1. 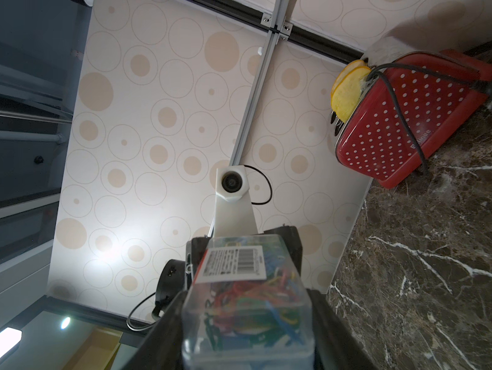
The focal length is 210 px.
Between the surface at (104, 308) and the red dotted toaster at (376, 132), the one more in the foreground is the red dotted toaster at (376, 132).
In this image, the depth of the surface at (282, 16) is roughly 52.5 cm.
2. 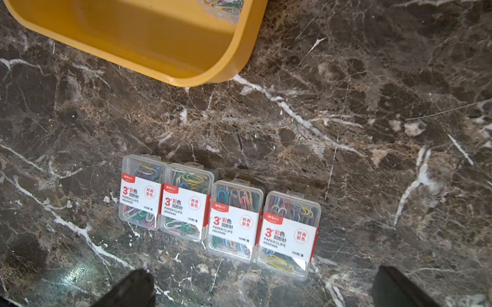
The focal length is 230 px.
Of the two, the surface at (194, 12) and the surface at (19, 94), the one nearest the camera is the surface at (194, 12).
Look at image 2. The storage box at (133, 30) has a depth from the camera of 26.1 cm.
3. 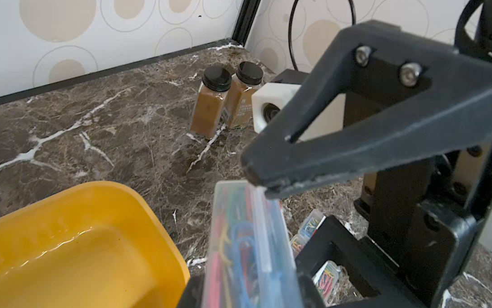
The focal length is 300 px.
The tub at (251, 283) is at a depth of 8.0 cm.
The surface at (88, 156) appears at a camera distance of 40.7 cm.
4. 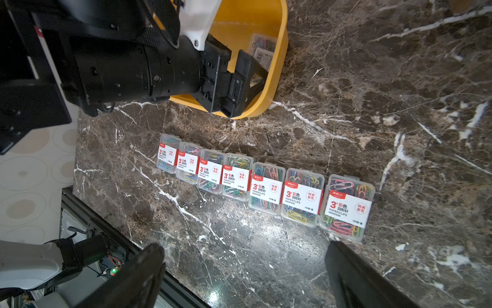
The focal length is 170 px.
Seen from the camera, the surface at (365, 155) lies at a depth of 22.7 cm.
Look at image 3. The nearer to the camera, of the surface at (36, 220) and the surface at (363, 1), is the surface at (36, 220).
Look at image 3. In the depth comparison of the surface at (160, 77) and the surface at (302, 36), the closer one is the surface at (160, 77).
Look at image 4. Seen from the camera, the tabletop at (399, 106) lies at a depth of 21.1 cm.
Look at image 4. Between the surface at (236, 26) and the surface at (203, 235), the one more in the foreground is the surface at (236, 26).
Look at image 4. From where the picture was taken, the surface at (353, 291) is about 7.5 cm away.
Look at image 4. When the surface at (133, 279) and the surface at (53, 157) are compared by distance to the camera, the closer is the surface at (133, 279).
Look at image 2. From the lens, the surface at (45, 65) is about 31.1 cm away.
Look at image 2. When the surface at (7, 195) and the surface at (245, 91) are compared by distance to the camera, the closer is the surface at (245, 91).
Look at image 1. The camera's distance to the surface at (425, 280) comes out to 38.7 cm.
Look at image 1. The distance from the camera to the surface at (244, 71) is 62.7 cm.
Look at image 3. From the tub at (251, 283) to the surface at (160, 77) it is 52.5 cm.
